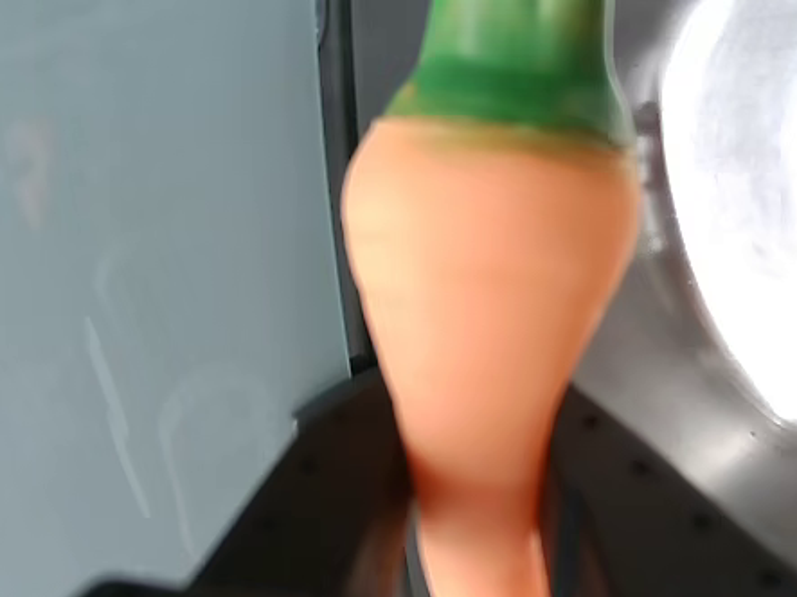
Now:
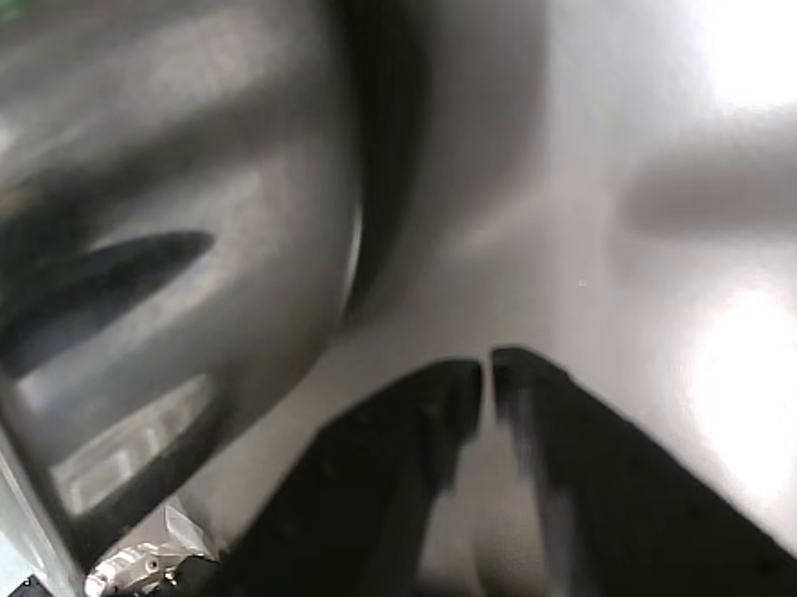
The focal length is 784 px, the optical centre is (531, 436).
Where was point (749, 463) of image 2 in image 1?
out of view
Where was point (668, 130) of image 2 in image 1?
out of view
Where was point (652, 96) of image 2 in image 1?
out of view
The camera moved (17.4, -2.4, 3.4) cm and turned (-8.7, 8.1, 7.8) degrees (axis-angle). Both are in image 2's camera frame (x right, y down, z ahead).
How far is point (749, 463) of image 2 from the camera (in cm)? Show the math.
Match in image 1: out of view, so can't triangulate
Depth by eye ≈ 15.2 cm
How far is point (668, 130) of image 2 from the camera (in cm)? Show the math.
Match in image 1: out of view, so can't triangulate
Depth by eye ≈ 11.9 cm
